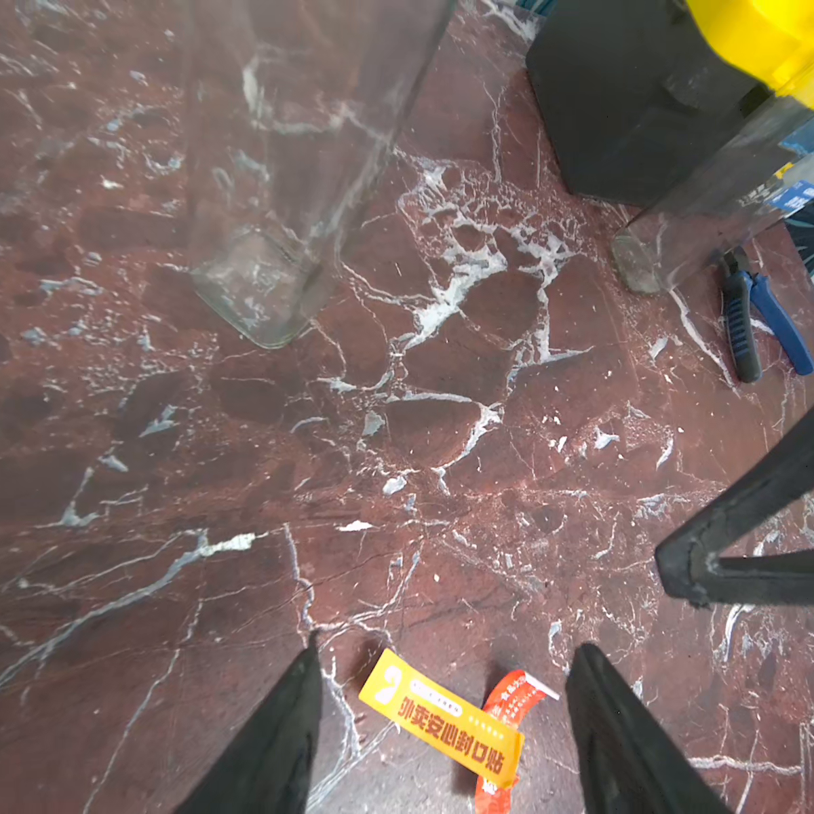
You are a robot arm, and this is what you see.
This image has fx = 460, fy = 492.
the orange label at x=469, y=736 actual length:
7.4 centimeters.
viewer distance to the orange label at x=469, y=736:
20.2 centimeters.
